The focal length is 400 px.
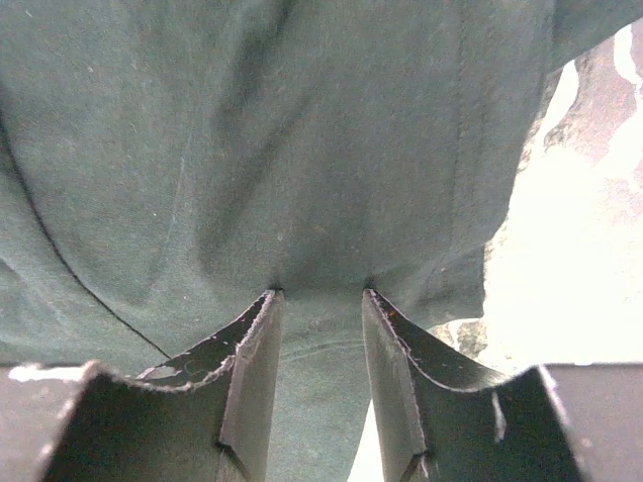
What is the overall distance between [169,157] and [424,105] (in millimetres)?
84

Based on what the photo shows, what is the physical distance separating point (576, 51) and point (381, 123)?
62 mm

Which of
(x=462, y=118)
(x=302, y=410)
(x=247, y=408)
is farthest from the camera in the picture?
(x=302, y=410)

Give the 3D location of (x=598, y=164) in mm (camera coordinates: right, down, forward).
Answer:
(95, -27, 134)

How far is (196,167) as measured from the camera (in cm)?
13.1

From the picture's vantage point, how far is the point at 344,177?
0.13m

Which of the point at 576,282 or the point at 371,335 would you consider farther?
the point at 576,282

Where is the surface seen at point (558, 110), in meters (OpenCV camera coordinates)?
(0.079, -0.043, 0.130)

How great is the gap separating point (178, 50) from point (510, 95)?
101mm

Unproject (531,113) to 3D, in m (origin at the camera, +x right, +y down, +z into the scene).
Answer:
(0.065, -0.040, 0.122)

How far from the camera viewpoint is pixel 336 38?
114 millimetres

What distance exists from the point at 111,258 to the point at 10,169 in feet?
0.15

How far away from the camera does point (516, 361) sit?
168mm

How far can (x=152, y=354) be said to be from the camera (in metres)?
0.18

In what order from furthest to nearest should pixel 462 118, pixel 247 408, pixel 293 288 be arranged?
1. pixel 293 288
2. pixel 462 118
3. pixel 247 408

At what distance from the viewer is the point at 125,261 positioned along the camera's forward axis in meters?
0.15

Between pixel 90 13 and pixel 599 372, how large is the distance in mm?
146

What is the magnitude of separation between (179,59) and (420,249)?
3.91 inches

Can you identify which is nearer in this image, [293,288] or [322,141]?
[322,141]

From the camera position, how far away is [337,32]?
113 mm

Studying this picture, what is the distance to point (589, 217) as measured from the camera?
0.14 m

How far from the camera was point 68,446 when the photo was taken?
1.32 inches

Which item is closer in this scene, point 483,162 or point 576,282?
point 483,162
